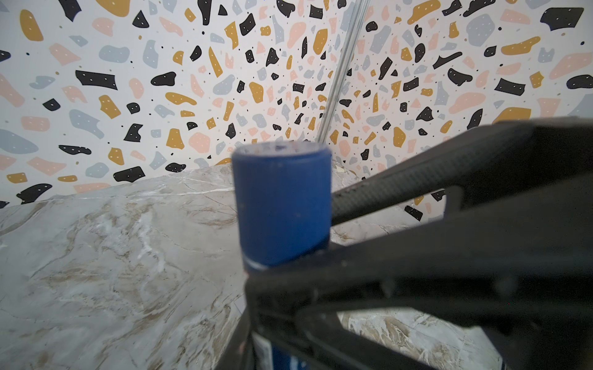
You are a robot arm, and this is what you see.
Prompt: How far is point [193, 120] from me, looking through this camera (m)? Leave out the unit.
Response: 0.521

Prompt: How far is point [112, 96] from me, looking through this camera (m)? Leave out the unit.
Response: 0.398

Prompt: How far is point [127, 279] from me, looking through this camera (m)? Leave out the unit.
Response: 0.327

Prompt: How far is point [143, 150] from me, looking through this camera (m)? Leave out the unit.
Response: 0.485

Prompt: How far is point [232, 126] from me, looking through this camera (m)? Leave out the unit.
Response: 0.603

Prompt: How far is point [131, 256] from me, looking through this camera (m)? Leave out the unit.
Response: 0.354

